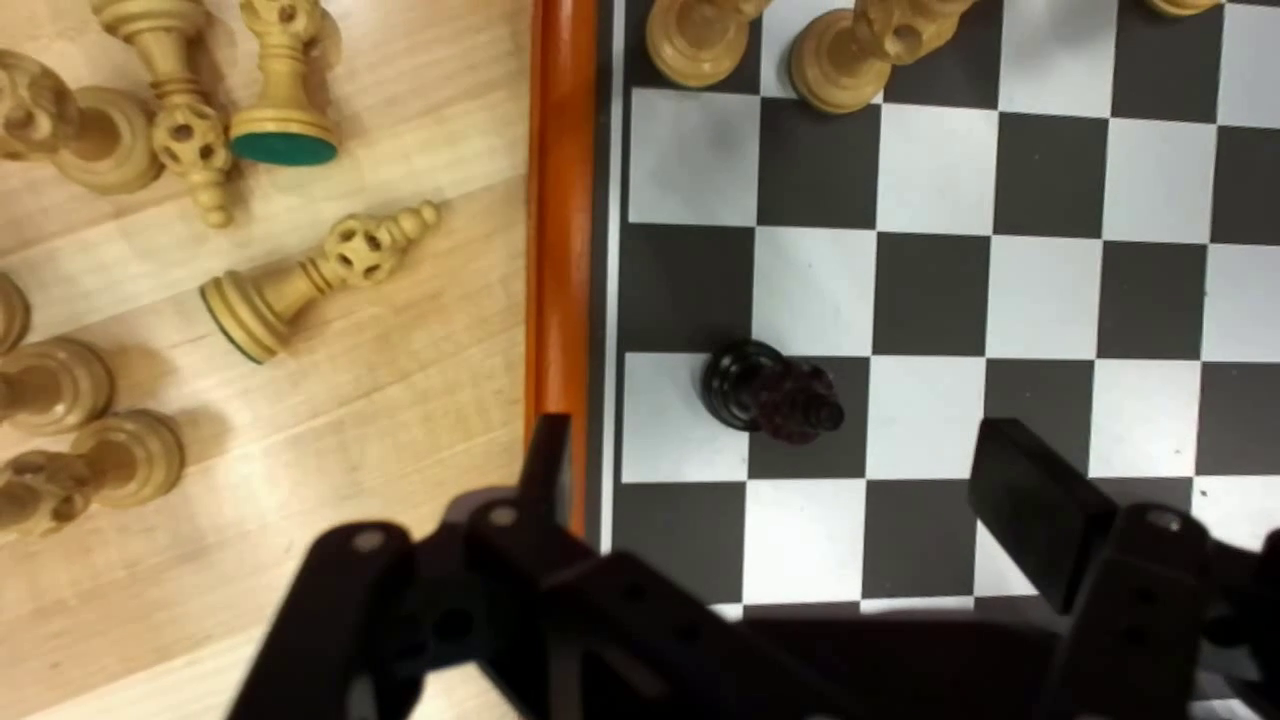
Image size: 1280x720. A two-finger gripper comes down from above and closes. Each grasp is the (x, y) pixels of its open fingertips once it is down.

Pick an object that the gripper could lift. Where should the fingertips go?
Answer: [[685, 473], [879, 326]]

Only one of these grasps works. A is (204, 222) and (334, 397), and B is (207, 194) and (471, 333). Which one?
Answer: A

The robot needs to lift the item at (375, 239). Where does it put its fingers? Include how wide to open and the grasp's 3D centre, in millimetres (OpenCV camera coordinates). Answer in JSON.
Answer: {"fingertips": [[305, 206], [381, 326]], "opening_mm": 42, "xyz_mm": [-90, -28, 222]}

